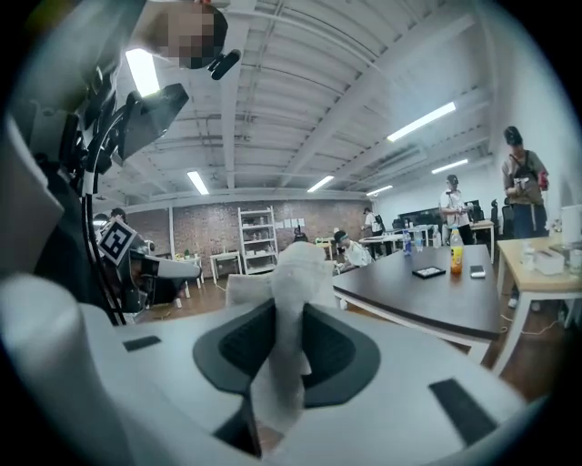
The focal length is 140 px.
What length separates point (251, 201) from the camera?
4.433 meters

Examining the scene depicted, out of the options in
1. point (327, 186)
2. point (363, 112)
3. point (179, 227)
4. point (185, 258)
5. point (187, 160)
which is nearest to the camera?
point (363, 112)

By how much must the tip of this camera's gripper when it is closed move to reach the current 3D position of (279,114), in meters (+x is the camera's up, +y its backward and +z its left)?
(1.948, -1.718, 0.187)

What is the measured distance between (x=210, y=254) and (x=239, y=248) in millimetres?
926

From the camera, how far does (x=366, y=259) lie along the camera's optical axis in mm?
1961

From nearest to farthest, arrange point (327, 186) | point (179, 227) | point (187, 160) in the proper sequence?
1. point (187, 160)
2. point (179, 227)
3. point (327, 186)

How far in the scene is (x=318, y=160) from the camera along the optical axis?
3.491 meters

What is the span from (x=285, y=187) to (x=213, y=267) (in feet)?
11.201

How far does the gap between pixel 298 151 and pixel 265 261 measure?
130.38 inches

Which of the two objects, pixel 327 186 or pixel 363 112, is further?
pixel 327 186

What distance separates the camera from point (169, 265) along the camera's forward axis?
0.612ft

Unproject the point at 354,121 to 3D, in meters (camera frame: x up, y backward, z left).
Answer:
(2.064, -2.046, -1.178)

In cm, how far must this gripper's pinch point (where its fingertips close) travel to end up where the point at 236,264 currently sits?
441.4

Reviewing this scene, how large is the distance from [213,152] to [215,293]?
3054 mm

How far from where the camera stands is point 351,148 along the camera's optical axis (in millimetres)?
2996

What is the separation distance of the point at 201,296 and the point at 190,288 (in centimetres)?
85.5

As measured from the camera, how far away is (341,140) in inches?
104.80

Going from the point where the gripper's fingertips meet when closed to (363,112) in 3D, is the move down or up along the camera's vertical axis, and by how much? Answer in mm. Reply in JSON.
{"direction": "up", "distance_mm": 2143}

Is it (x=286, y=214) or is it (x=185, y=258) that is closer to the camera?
(x=185, y=258)

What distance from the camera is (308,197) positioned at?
16.242 feet

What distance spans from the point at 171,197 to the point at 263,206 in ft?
9.492

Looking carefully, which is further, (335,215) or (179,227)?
(335,215)

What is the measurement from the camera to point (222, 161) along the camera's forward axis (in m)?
2.912

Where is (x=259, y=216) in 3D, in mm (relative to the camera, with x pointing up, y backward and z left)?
(471, -4243, 1008)

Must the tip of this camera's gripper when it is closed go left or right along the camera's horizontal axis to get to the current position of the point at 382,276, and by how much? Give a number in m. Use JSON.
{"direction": "right", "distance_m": 0.520}

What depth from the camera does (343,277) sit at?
797 mm

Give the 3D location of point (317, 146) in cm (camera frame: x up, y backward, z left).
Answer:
(164.9, -242.1, -51.4)
